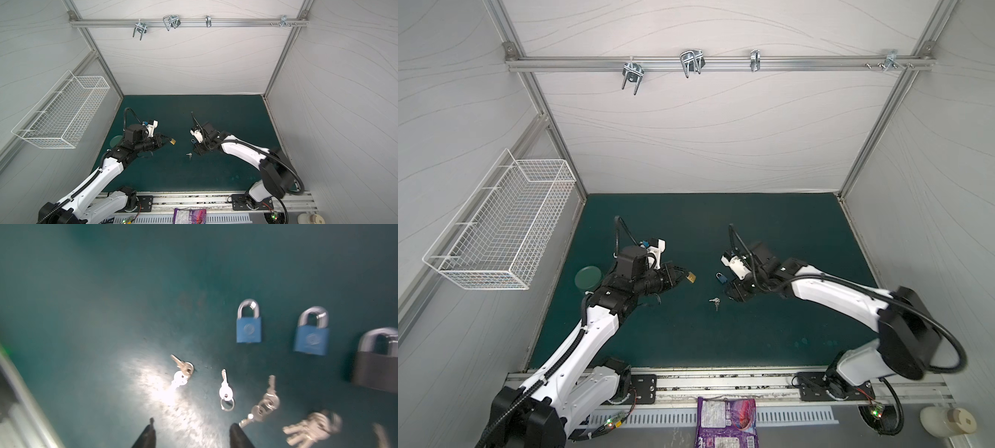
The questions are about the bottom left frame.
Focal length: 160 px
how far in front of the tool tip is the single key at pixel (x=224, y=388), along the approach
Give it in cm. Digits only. 7.3
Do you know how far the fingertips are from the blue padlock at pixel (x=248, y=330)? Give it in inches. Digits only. 4.3
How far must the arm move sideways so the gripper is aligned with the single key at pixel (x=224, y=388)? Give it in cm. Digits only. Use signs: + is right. 3.7
